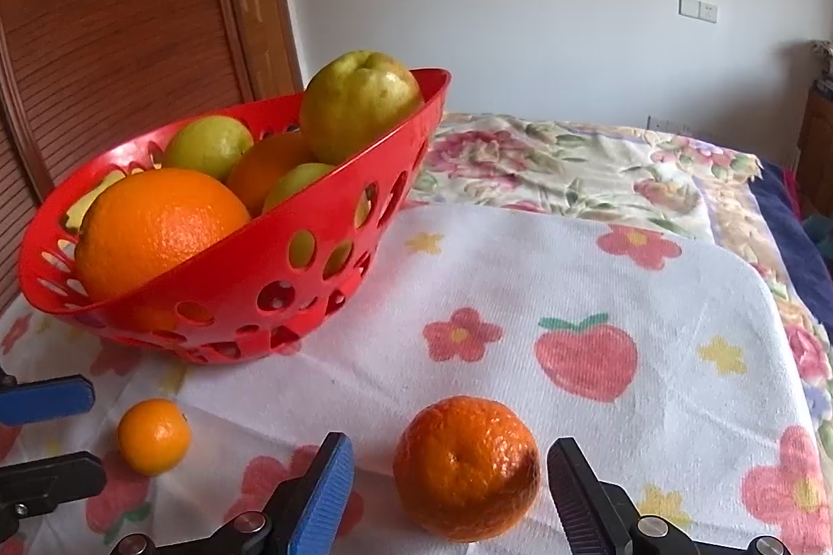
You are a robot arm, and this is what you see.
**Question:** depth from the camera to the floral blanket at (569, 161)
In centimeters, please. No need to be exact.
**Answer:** 92 centimeters from the camera.

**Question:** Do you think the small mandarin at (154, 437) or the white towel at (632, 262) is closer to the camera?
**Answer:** That would be the small mandarin.

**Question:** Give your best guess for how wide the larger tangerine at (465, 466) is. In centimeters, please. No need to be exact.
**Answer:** Looks like 4 centimeters.

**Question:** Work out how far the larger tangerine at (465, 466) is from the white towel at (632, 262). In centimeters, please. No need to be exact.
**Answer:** About 17 centimeters.

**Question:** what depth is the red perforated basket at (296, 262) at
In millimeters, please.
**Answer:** I'd estimate 130 millimeters.

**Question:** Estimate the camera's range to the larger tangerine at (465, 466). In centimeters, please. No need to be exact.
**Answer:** Somewhere near 11 centimeters.

